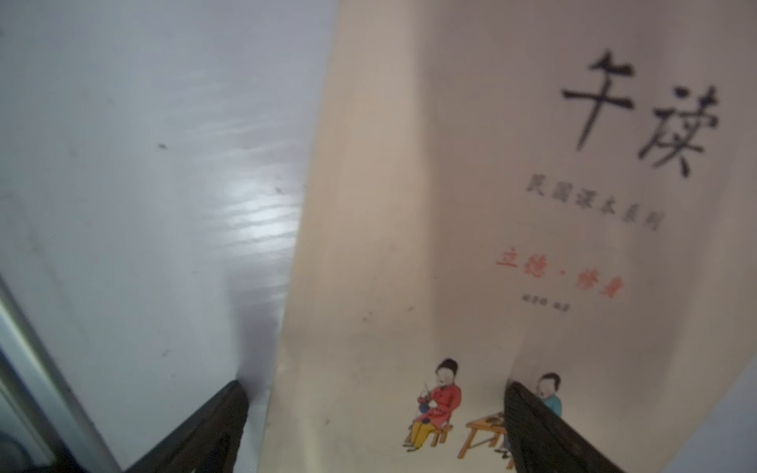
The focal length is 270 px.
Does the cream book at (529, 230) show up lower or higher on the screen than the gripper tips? higher
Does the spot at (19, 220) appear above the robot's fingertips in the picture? yes
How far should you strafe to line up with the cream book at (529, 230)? 4.2 centimeters right
